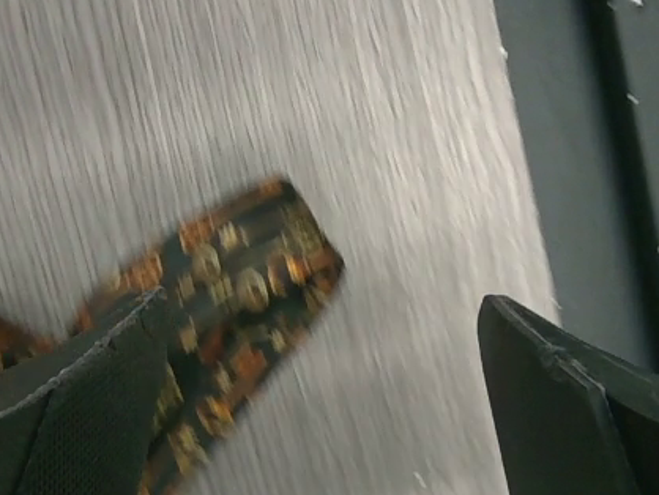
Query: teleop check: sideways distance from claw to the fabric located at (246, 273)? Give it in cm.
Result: Roughly 2.4 cm left for the fabric located at (246, 273).
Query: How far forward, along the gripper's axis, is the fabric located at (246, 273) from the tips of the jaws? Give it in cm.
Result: It's 2.0 cm.
